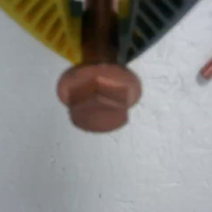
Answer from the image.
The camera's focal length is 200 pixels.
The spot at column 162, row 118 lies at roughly 26.2 cm from the camera.
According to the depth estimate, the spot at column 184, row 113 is 25.8 cm from the camera.
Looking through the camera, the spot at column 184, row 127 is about 25.4 cm away.
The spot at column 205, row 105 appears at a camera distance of 25.5 cm.
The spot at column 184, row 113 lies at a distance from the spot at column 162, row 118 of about 2.9 cm.
